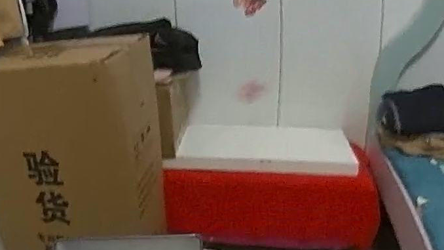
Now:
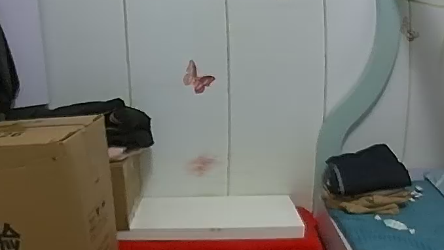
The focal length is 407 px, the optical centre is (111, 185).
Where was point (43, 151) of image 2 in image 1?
[83, 72]
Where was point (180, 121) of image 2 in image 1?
[229, 45]
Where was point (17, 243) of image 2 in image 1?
[55, 171]
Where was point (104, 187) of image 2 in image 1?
[149, 112]
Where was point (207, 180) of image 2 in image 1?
[257, 108]
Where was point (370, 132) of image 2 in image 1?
[427, 70]
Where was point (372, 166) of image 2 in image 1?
[428, 107]
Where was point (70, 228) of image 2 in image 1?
[113, 156]
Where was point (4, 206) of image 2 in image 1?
[41, 132]
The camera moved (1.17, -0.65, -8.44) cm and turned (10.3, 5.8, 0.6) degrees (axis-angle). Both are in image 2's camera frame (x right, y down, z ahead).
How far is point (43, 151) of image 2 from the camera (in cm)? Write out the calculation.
In image 1: (83, 72)
Lens distortion: small
With the camera's turn undone = (83, 72) rotated by (-10.3, -5.8, -0.6) degrees = (42, 148)
Shift in y = 148 - 151 = -3 px, too small to triangulate
Estimated depth ~ 98.0 cm
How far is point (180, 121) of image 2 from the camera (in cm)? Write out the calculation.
In image 1: (229, 45)
Lens distortion: too large to triangulate
Estimated depth ~ 164.2 cm
